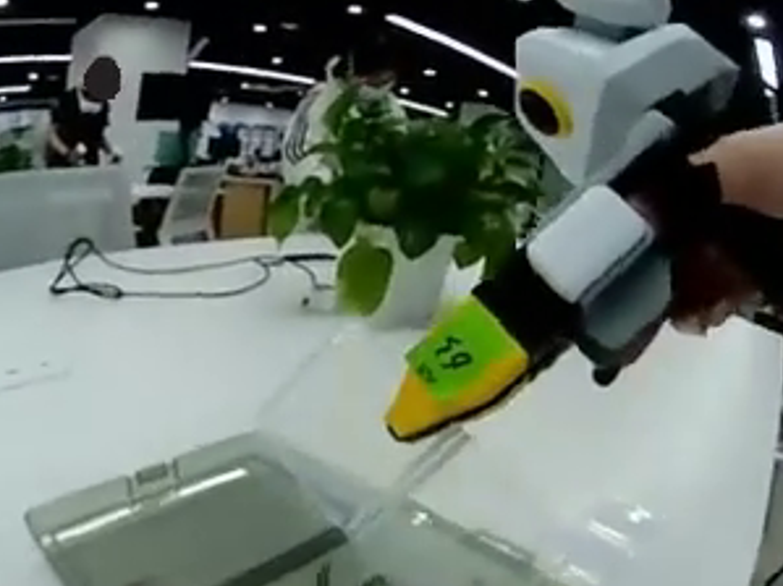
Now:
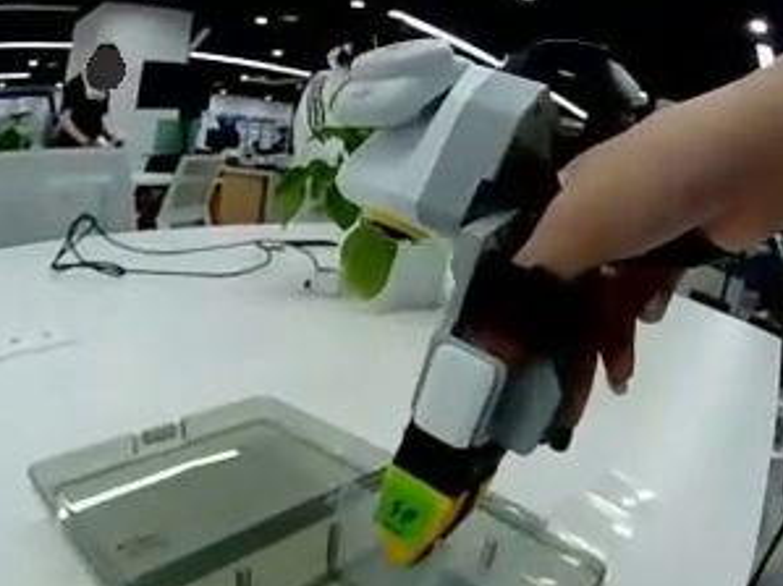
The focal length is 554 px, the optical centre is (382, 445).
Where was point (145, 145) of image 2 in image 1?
[146, 157]
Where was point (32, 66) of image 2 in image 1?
[32, 79]
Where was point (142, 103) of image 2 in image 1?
[142, 115]
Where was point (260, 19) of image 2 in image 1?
[259, 27]
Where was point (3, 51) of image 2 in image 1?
[2, 65]
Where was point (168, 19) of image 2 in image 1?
[166, 29]
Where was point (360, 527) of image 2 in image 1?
[350, 565]
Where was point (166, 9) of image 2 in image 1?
[163, 19]
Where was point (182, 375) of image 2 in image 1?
[177, 405]
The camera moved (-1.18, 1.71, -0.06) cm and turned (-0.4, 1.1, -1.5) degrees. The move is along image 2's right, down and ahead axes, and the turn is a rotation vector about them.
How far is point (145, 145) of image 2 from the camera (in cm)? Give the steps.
In image 1: (146, 157)
Lens distortion: too large to triangulate
Estimated depth ≈ 310.8 cm
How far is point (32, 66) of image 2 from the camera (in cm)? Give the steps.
In image 1: (32, 79)
Lens distortion: too large to triangulate
Estimated depth ≈ 387.2 cm
